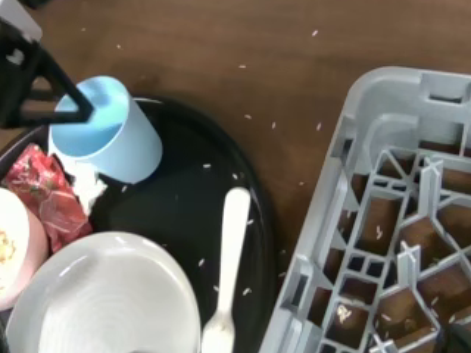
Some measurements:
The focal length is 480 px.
Query: With zero at the image's left edge, would a horizontal ruler reading at the blue cup seen at [115, 141] exceed one at the red snack wrapper seen at [36, 180]?
Result: Yes.
Query: If the blue cup seen at [115, 141] were moved to the opposite side of the gripper, would it then be to the right of the gripper from the camera's view?
Result: Yes.
Query: Suppose the image were accidentally flipped top-to-bottom. On which side of centre would the red snack wrapper seen at [36, 180] then be, right or left?
Result: Left.
